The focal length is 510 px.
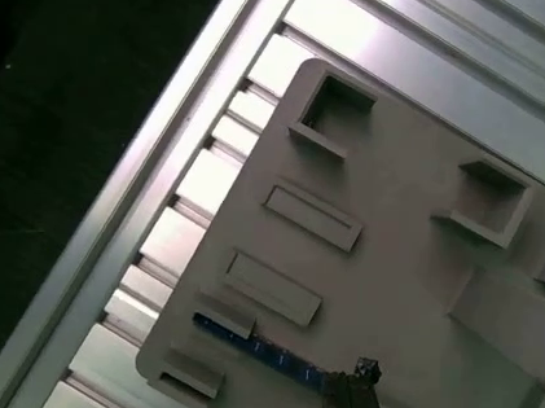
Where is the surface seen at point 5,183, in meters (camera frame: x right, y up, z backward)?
(-0.573, 0.045, -1.146)

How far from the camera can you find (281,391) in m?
0.30

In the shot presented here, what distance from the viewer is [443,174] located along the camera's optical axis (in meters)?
0.29

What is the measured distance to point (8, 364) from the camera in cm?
31.3

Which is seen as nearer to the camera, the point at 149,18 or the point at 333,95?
the point at 333,95

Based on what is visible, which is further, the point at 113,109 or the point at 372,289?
the point at 113,109

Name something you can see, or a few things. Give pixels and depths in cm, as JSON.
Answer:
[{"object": "grey holder tray", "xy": [418, 259], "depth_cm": 28.8}]

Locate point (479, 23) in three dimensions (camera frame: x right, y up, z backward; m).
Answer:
(0.122, 0.106, -0.289)

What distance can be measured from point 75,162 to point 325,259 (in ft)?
3.13

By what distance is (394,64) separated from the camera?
29.2 cm

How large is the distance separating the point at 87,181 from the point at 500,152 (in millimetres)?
986

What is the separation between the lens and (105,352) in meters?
0.31

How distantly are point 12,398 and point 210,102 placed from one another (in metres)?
0.21

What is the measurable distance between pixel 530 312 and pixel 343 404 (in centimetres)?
9.6

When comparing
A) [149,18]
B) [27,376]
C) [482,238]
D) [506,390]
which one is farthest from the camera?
[149,18]

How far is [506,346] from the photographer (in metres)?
0.20

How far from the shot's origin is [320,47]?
11.65 inches

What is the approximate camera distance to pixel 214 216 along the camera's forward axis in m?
0.30
